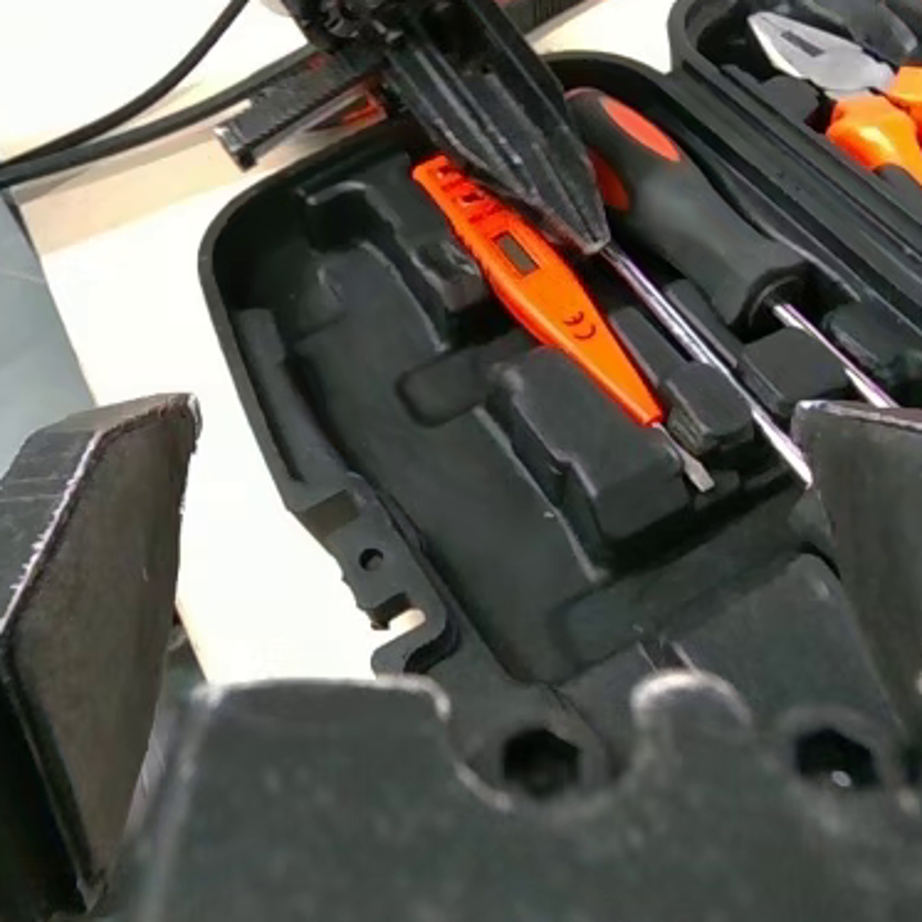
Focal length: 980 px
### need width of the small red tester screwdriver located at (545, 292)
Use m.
I'd say 0.02m.

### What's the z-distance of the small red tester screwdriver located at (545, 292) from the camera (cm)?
That's 24cm.

